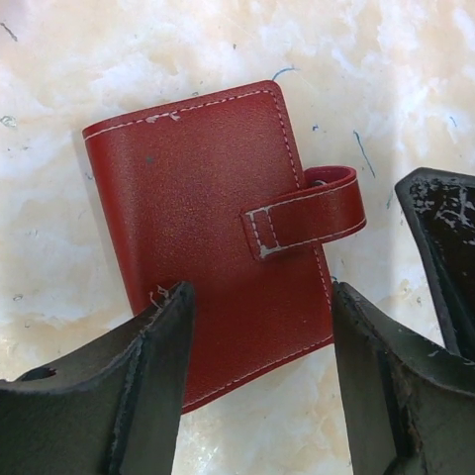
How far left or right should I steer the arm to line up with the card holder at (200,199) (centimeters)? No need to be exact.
2 to the left

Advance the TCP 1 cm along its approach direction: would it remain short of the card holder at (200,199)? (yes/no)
Yes.

